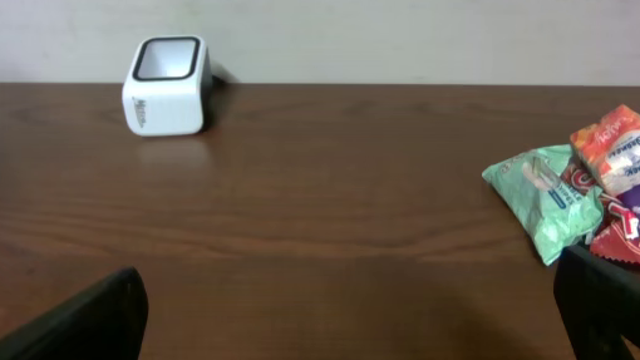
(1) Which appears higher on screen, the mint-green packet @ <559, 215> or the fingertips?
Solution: the mint-green packet @ <559, 215>
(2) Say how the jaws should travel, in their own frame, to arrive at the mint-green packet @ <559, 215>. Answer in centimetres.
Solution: right by 16.6; down by 10.5; forward by 18.8
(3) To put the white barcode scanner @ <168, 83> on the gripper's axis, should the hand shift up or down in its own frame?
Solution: down
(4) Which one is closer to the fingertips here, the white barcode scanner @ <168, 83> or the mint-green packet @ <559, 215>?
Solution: mint-green packet
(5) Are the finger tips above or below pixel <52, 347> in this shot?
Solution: above
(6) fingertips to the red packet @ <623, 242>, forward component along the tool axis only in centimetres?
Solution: 16.1
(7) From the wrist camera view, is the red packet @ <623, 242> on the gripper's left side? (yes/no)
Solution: no
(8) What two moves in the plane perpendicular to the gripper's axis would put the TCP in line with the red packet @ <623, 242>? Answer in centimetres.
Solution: right by 20.0; down by 11.0
